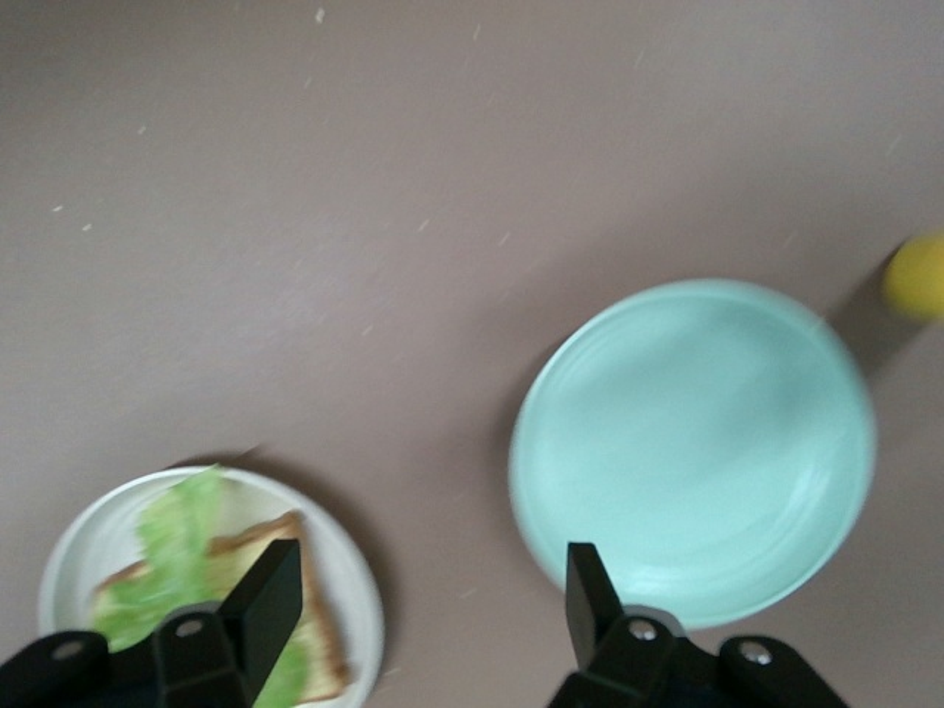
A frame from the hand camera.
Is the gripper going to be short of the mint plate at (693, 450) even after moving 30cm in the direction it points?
Nope.

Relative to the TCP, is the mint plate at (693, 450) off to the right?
Yep.

